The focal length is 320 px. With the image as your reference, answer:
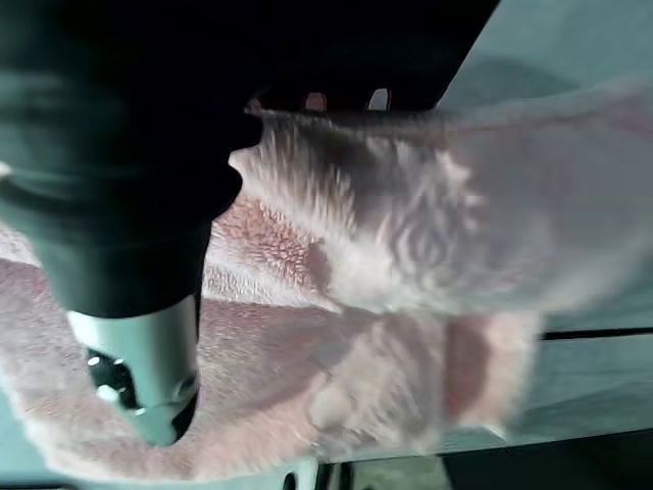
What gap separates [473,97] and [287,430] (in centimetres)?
22.0

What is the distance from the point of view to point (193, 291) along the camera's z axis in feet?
0.24

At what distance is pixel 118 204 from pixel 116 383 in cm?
4.5

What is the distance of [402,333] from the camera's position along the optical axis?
204 mm

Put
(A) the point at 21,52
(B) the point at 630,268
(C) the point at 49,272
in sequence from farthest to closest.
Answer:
(B) the point at 630,268, (C) the point at 49,272, (A) the point at 21,52

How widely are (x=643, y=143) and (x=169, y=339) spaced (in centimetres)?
21.8

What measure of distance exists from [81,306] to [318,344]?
0.16 m

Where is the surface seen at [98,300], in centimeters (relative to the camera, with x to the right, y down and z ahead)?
(-4.0, 0.8, 6.1)

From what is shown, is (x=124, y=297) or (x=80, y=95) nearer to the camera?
(x=80, y=95)

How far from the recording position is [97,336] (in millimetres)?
66

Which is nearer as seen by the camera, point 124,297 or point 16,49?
point 16,49

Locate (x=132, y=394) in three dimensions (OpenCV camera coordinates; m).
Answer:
(-0.042, 0.031, 0.076)

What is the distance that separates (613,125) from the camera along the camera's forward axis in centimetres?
15.0

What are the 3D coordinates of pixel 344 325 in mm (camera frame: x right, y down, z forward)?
(21, 41, 203)

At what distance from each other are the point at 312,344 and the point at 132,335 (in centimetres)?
14.9

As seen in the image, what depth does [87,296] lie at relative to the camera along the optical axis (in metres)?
0.06

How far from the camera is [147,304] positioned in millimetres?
64

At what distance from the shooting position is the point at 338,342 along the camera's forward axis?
0.679ft

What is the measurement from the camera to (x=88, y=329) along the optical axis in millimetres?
65

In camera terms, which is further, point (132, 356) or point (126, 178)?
point (132, 356)

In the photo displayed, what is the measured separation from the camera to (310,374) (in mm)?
214

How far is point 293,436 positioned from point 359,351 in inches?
2.95

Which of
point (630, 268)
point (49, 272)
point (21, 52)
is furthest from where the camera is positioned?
point (630, 268)
